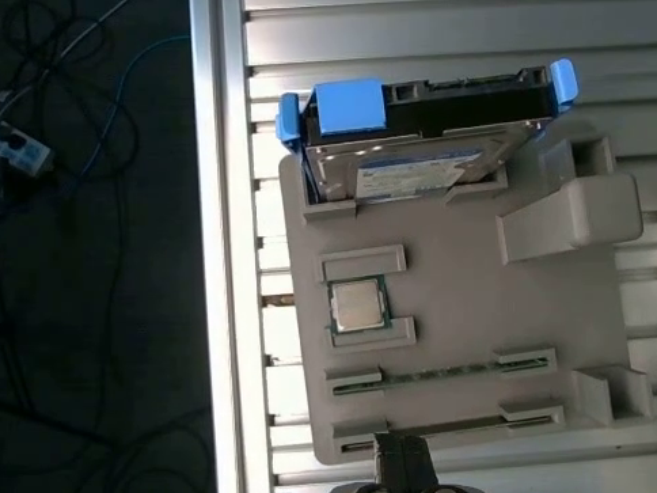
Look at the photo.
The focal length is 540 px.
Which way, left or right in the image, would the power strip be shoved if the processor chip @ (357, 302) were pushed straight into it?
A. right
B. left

B.

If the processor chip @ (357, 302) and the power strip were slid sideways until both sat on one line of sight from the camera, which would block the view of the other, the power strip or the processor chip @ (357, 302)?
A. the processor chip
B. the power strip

A.

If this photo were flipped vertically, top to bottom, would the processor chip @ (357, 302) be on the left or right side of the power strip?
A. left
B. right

B.

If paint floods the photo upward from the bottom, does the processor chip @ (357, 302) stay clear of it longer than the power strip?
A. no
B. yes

A.

